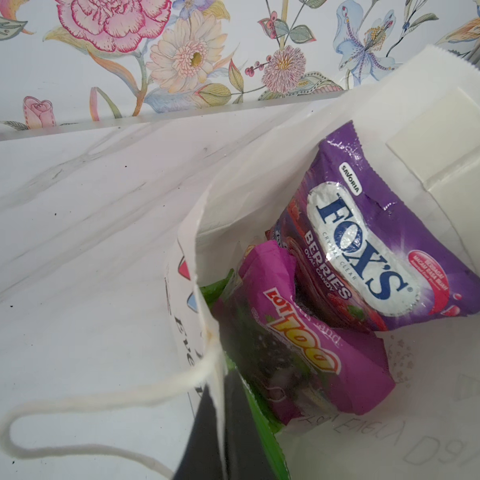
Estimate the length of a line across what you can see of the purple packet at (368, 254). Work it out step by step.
Real size ~ 9.5 cm
Edge pixels: (311, 303), (415, 215)
Apparent size = sqrt((415 - 311)**2 + (303 - 215)**2) = 136 px
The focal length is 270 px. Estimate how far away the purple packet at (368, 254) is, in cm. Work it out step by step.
Depth = focal length * real size / apparent size = 270 * 9.5 / 136 = 18.9 cm
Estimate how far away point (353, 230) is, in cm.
18.5
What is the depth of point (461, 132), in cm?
15.5
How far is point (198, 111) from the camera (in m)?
0.524
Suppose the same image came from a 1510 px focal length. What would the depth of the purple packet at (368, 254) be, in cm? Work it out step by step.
Depth = focal length * real size / apparent size = 1510 * 9.5 / 136 = 105.5 cm
